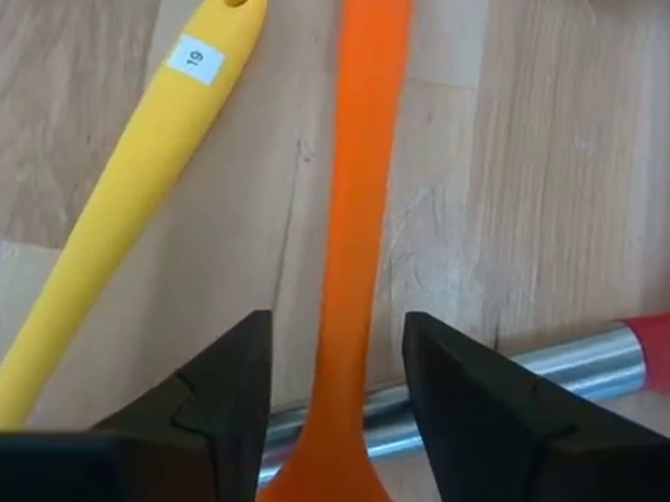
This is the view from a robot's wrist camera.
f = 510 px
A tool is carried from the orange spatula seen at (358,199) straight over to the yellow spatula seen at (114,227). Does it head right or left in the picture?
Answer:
Left.
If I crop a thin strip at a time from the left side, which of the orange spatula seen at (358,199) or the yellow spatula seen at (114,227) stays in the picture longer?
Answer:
The orange spatula.
